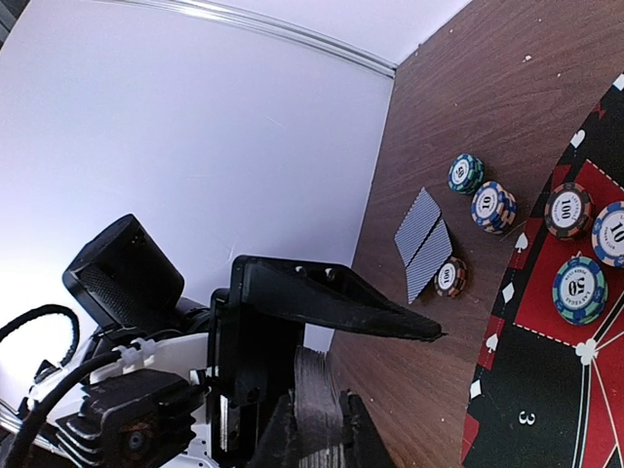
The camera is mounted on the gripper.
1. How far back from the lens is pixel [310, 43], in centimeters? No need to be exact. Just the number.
63
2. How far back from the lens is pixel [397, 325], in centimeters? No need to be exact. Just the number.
11
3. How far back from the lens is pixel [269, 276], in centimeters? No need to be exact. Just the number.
13
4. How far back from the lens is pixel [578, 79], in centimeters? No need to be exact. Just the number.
19
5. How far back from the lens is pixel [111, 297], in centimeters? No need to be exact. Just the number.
17
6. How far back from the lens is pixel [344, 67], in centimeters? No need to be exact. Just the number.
66
